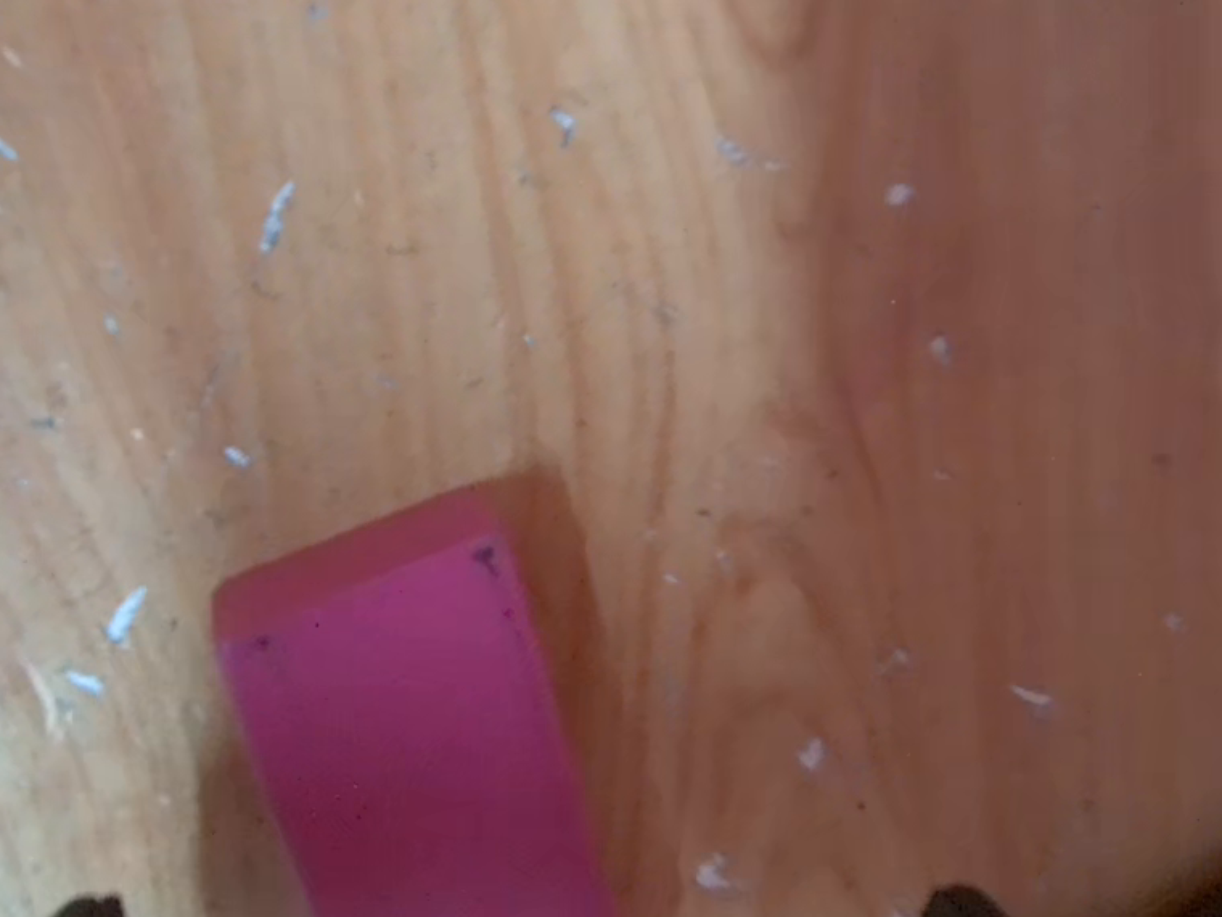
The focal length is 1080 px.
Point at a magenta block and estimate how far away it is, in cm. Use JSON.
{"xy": [383, 662], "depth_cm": 10.0}
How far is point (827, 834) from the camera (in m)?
0.133
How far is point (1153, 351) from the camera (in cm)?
13.7
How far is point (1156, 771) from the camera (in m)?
0.146
